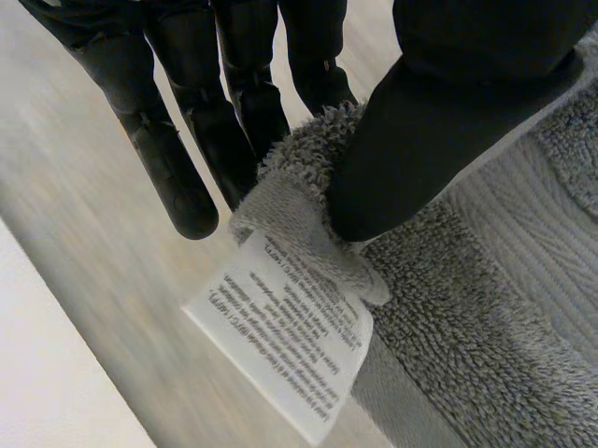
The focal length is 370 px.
The surface at column 107, row 157 is how far from the camera? Round it. Tell me briefly.
Answer: 22 inches or so.
what is distance between the surface at column 107, row 157 and the surface at column 48, row 299
Round it. Tell me briefly.
Answer: Roughly 9 inches in a straight line.
Find the real distance, not the image one, between the surface at column 186, row 410 and the surface at column 19, row 349. Round it. Tell me briefly.
Answer: About 10 inches apart.
